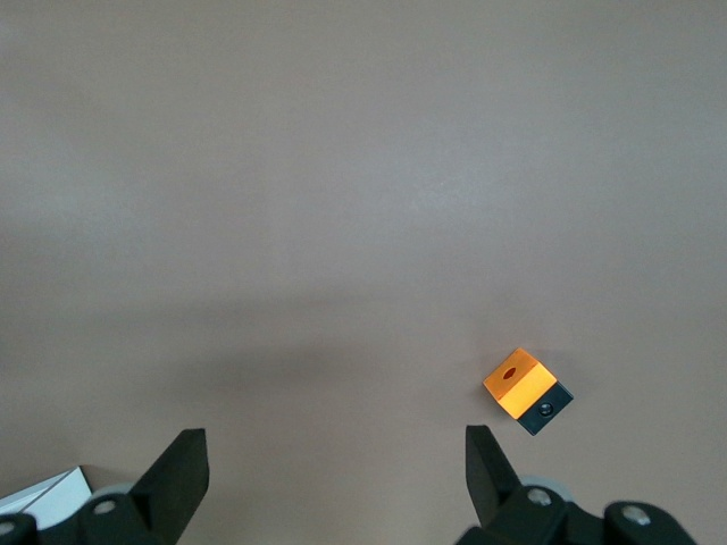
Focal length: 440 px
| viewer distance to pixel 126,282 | 60.4 cm |
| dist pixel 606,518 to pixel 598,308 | 56.9 cm |
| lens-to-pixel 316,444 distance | 62.5 cm |
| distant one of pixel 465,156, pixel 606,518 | pixel 465,156 |
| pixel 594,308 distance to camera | 60.3 cm |
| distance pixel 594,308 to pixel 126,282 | 64.7 cm |
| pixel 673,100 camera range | 57.6 cm |
